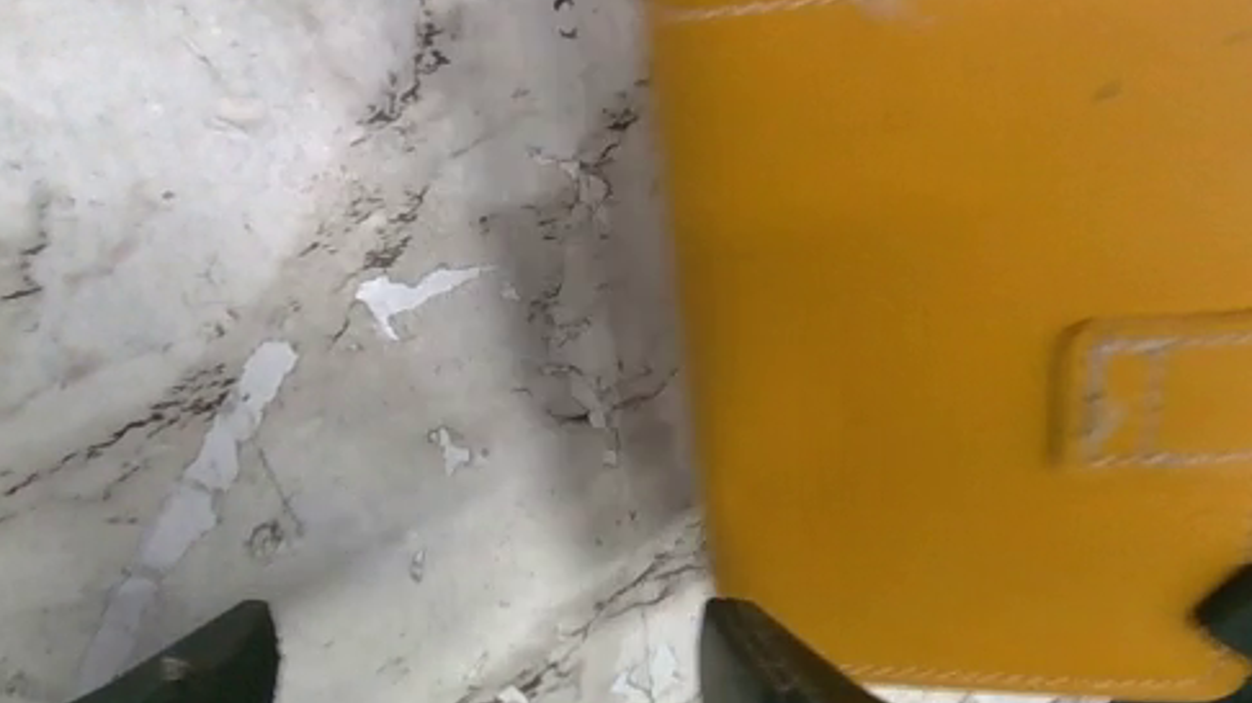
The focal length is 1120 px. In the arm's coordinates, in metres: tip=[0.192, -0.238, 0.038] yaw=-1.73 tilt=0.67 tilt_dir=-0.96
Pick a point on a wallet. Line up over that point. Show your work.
Wallet: pixel (1026, 109)
Where the gripper would land: (403, 539)
Error right in the picture: about 0.044 m
Error up in the picture: about 0.067 m
Picture right, in the arm's axes = (cos(yaw), sin(yaw)) = (cos(-1.73), sin(-1.73)) = (-0.159, -0.987)
Picture up, in the arm's axes = (-sin(yaw), cos(yaw)) = (0.987, -0.159)
Move = error right * picture right + error up * picture up = 0.044 * (-0.159, -0.987) + 0.067 * (0.987, -0.159) = (0.059, -0.054) m
New position = tip + move = (0.192, -0.238) + (0.059, -0.054) = (0.251, -0.292) m
Distance to move = sqrt(0.059^2 + (-0.054)^2) = 0.080 m
Lined up already (within 0.02 m)? 0.080 >= 0.02, so no
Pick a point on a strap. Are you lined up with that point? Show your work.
Strap: pixel (1240, 390)
Where the gripper would land: (403, 539)
Error right in the picture: about 0.069 m
Error up in the picture: about 0.037 m
Picture right, in the arm's axes = (cos(yaw), sin(yaw)) = (cos(-1.73), sin(-1.73)) = (-0.159, -0.987)
Picture up, in the arm's axes = (-sin(yaw), cos(yaw)) = (0.987, -0.159)
Move = error right * picture right + error up * picture up = 0.069 * (-0.159, -0.987) + 0.037 * (0.987, -0.159) = (0.026, -0.074) m
New position = tip + move = (0.192, -0.238) + (0.026, -0.074) = (0.218, -0.312) m
Distance to move = sqrt(0.026^2 + (-0.074)^2) = 0.078 m
Lined up (within 0.02 m)? 0.078 >= 0.02, so no
